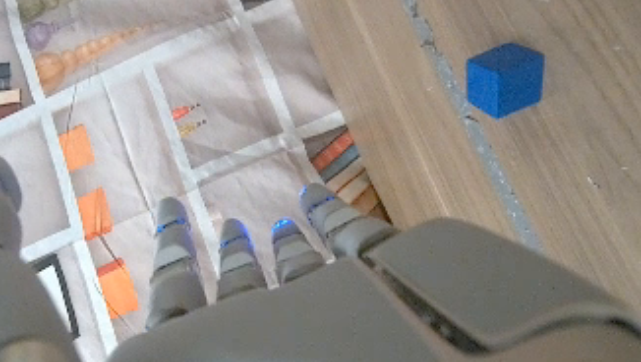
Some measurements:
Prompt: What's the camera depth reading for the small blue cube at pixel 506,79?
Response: 25.2 centimetres

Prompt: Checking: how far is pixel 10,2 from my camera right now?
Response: 58.4 centimetres

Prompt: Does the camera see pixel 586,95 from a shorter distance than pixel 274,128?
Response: yes

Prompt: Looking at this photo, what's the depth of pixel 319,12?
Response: 54.2 centimetres

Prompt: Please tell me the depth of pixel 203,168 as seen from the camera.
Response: 55.9 centimetres

